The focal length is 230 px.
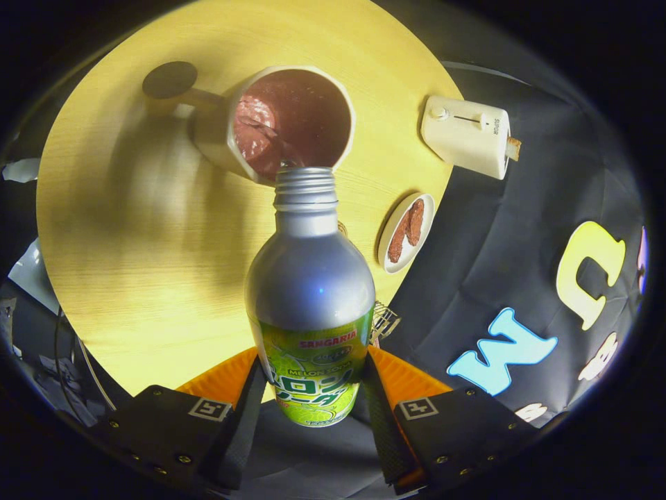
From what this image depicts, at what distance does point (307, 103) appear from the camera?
0.13 m

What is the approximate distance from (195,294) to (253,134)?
8.00 inches

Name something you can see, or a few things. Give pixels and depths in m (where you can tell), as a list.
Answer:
- dark round coaster (170, 79)
- round yellow table (142, 243): 0.160 m
- cream mug (288, 121): 0.161 m
- silver bottle (311, 278): 0.083 m

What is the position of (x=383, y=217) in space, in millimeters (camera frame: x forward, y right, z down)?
(415, 94, -71)

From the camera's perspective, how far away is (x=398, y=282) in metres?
0.66

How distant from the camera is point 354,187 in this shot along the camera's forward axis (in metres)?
0.32

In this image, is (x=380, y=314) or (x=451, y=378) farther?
(x=451, y=378)

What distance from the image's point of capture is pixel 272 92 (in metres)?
0.13

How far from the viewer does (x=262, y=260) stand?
91mm

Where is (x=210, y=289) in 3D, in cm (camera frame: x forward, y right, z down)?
(23.0, -14.0, 5.1)

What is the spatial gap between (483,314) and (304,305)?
721 millimetres

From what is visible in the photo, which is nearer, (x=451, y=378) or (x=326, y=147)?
(x=326, y=147)

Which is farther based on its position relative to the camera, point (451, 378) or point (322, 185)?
point (451, 378)

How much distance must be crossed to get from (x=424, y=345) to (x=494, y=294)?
315 millimetres

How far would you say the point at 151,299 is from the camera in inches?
7.22

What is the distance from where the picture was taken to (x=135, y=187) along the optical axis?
0.444 ft

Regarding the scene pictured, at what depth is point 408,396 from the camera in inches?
3.02

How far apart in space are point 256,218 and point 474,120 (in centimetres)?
41.1
